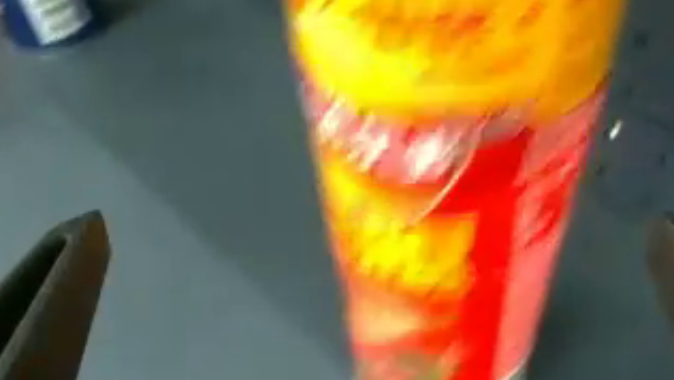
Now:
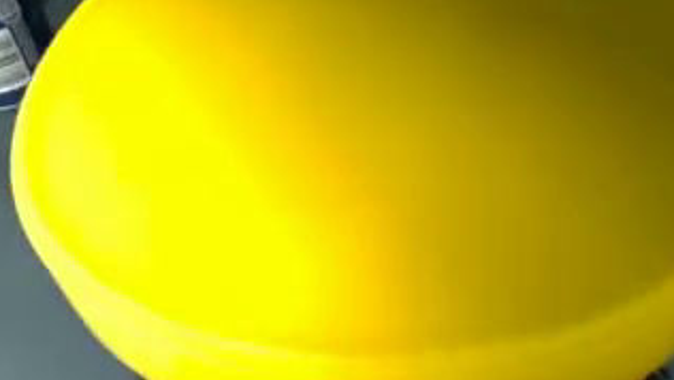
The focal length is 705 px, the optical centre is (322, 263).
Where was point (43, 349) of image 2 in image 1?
[131, 232]
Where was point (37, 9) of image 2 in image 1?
out of view
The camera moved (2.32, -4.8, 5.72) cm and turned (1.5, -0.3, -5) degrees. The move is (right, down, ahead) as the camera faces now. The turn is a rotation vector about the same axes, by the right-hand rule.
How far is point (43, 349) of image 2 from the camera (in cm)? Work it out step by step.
Match in image 1: (131, 232)
Lens distortion: small
Corrected for the turn = (131, 232) rotated by (-1.5, 0.3, 5) degrees = (138, 234)
Parallax in y = 234 - 349 = -115 px
Pixels from centre = 234 - 263 = -29 px
Depth = (focal length * move down - pixels from centre * move ahead) / parallax = (705 * (-4.8) - (-29) * 5.72) / (-115) = (-3384 - (-165.88)) / (-115) = -3218.12 / (-115) = 28.0 cm
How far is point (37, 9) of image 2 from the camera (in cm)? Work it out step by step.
Match in image 1: out of view, so can't triangulate
Depth by eye ~ 36.6 cm
